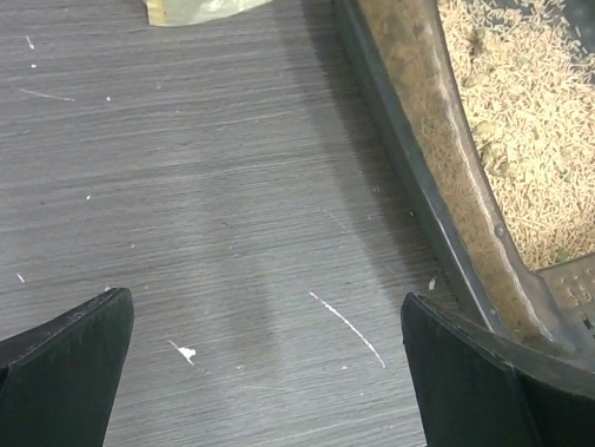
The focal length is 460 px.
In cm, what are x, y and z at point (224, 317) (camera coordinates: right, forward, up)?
(-5.1, 31.7, -6.6)

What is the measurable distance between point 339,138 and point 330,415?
8.04 inches

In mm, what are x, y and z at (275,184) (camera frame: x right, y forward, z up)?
(-17, 340, 28)

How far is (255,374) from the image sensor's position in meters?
0.316

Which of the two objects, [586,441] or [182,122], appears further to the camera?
[182,122]

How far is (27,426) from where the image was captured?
80mm

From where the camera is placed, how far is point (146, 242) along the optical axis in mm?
314

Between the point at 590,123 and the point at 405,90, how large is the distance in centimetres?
20.6

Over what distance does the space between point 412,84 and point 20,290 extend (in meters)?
0.284

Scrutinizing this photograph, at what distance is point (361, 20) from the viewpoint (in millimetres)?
306

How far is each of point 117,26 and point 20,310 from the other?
0.212 metres

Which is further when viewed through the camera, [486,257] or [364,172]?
[364,172]

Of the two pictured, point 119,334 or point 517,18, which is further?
point 517,18

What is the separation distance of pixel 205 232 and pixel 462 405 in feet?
0.807

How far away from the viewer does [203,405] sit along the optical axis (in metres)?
0.305

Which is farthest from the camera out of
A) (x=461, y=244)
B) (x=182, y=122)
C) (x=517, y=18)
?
(x=517, y=18)

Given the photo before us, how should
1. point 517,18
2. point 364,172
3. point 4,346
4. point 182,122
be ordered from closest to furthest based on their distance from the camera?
point 4,346, point 182,122, point 364,172, point 517,18

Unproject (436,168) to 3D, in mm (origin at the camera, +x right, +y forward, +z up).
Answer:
(86, 293, 34)

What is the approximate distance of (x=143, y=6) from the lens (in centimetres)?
34.0

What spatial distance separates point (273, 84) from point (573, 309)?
254 millimetres

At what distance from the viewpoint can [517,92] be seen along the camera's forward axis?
374 millimetres

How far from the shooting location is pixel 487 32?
14.73 inches

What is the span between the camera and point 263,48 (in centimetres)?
35.5
